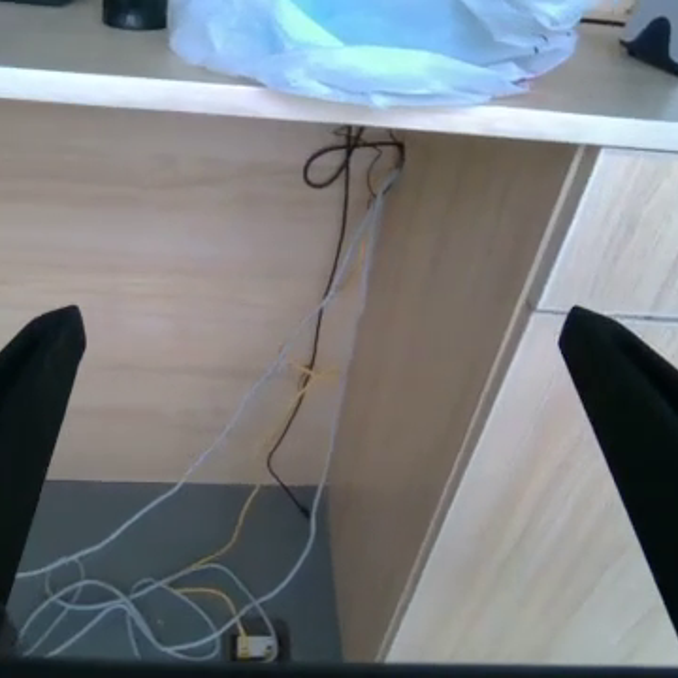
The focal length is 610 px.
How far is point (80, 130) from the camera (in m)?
0.825
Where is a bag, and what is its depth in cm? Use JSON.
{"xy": [377, 44], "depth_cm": 34.0}
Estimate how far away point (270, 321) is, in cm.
102.4
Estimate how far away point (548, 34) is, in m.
0.348
